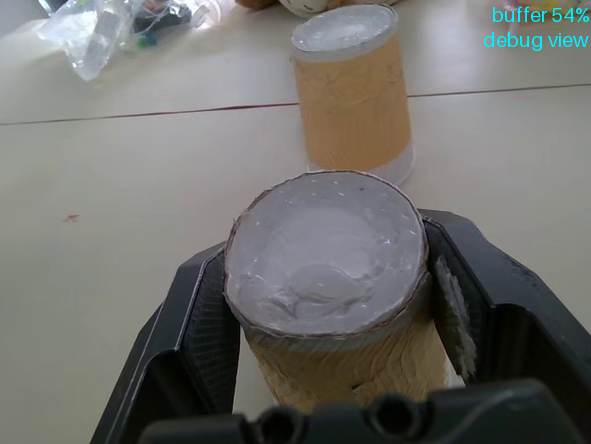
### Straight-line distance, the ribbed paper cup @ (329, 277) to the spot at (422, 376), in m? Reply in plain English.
The segment joining the ribbed paper cup @ (329, 277) and the spot at (422, 376) has a length of 0.038 meters.

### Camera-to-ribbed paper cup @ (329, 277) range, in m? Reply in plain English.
The range from the camera to the ribbed paper cup @ (329, 277) is 0.077 meters.

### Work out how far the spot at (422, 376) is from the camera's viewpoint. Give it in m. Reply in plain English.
From the look of it, the spot at (422, 376) is 0.089 meters from the camera.

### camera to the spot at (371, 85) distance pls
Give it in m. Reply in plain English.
The spot at (371, 85) is at a depth of 0.176 meters.

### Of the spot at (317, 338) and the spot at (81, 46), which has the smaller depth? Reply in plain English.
Comparing how far the spot at (317, 338) and the spot at (81, 46) are from the camera, the nearer is the spot at (317, 338).

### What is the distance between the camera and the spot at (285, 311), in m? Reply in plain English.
The range from the camera to the spot at (285, 311) is 0.074 meters.

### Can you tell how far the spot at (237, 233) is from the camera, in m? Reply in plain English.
In this image, the depth of the spot at (237, 233) is roughly 0.091 meters.

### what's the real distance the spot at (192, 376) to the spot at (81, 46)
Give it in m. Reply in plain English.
The segment joining the spot at (192, 376) and the spot at (81, 46) has a length of 0.547 meters.

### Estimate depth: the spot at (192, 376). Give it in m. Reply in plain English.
The camera sees the spot at (192, 376) at a depth of 0.064 meters.

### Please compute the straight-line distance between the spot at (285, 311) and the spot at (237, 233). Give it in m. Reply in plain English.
The distance separating the spot at (285, 311) and the spot at (237, 233) is roughly 0.026 meters.

